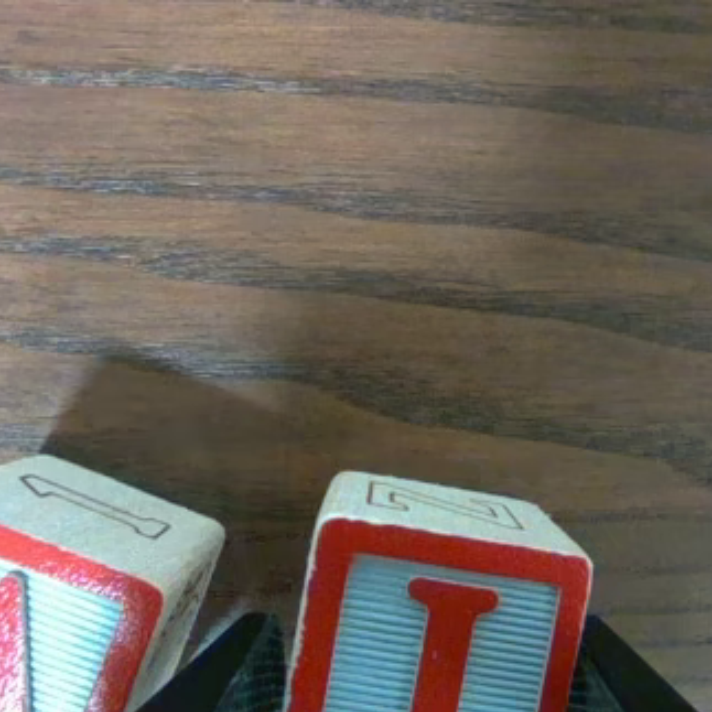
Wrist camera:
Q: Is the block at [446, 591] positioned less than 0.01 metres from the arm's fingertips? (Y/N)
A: N
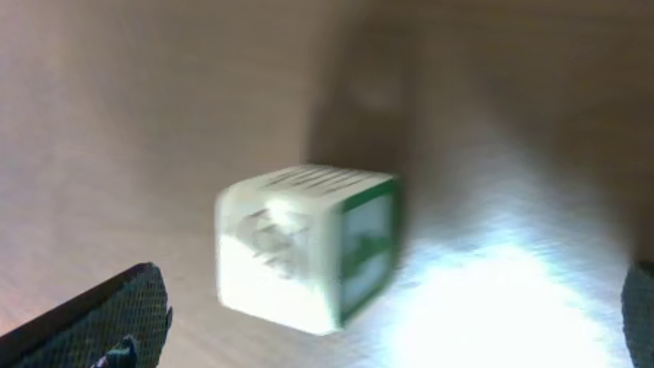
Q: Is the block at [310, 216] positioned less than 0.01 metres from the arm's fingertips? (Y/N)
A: N
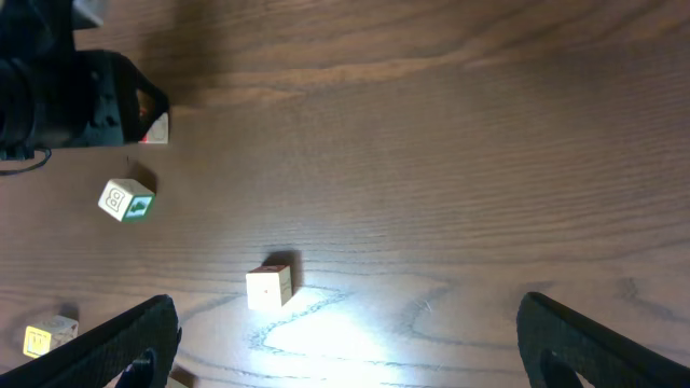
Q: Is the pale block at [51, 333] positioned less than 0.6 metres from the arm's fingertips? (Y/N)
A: Y
